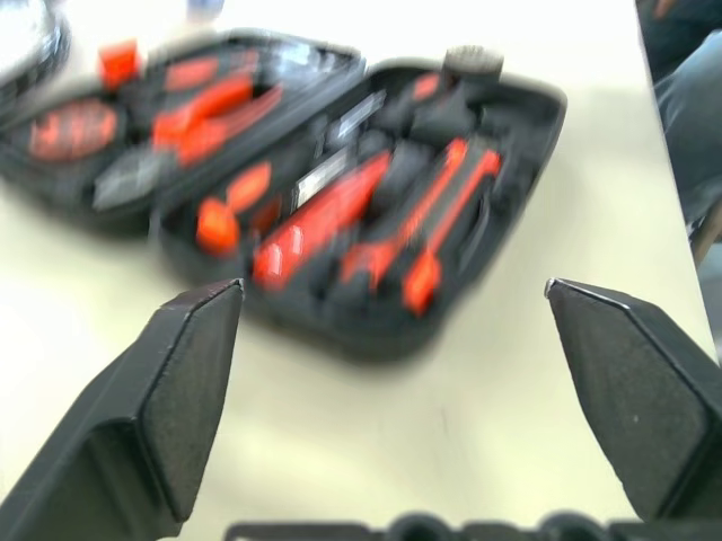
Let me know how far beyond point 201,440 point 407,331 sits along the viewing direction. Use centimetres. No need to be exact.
about 8 cm

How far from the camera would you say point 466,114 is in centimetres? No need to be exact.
about 27 cm

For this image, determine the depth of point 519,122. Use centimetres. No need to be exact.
about 27 cm

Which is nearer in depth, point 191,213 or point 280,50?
point 191,213

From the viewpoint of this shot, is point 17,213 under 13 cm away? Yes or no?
no

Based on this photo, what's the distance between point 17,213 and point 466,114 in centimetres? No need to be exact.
about 25 cm

